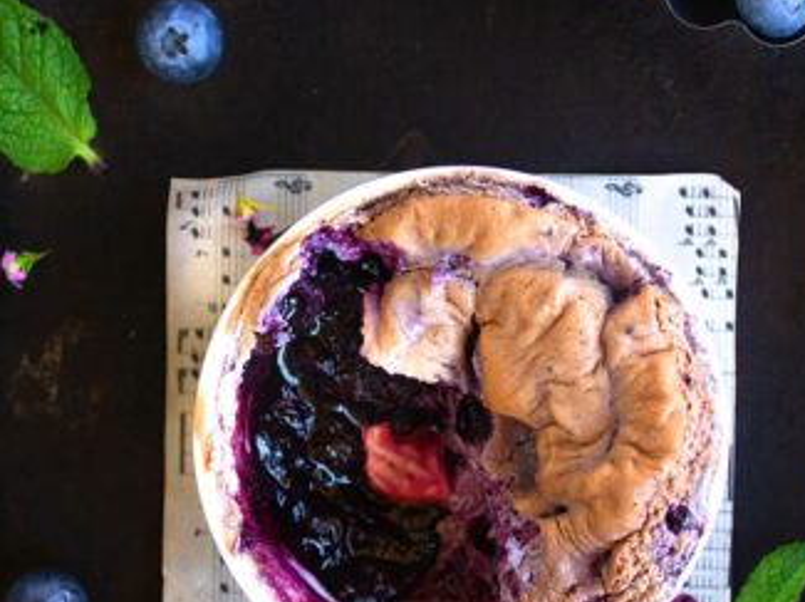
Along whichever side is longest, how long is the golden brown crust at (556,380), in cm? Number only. 7.1
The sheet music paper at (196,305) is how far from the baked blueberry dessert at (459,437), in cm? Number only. 5.9
